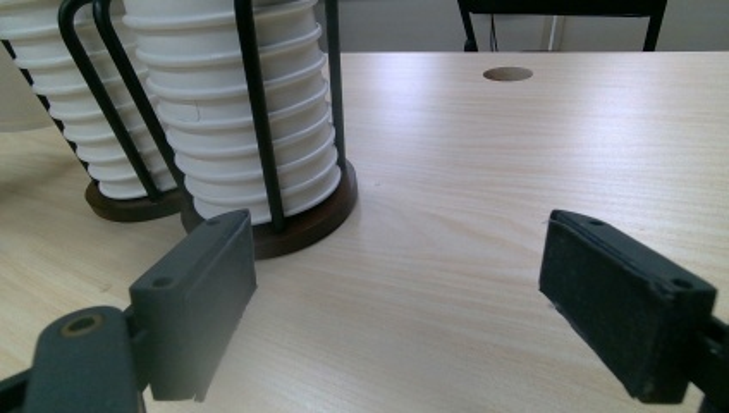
Prompt: Quick one: how much further out is the surface at x=557, y=112 than the surface at x=272, y=312?
1. 7.7 cm
2. 22.4 cm
3. 13.1 cm
4. 38.3 cm
Response: 3.

Prompt: Need depth of the surface at x=422, y=19 from the camera.
1. 147.6 cm
2. 264.2 cm
3. 472.9 cm
Response: 1.

Prompt: Now find how far the surface at x=557, y=112 is from the surface at x=415, y=367.
1. 15.8 cm
2. 25.0 cm
3. 39.6 cm
Response: 2.

Prompt: Estimate how far from the lens the surface at x=415, y=367 is.
1. 13.9 cm
2. 7.6 cm
Response: 1.

Prompt: The surface at x=594, y=154 vs the surface at x=224, y=324, which is nearer the lens?
1. the surface at x=594, y=154
2. the surface at x=224, y=324
Response: 2.

Prompt: Can you estimate how far the surface at x=422, y=19 is from the surface at x=224, y=324?
1. 161.0 cm
2. 47.7 cm
3. 296.0 cm
4. 87.6 cm
Response: 1.

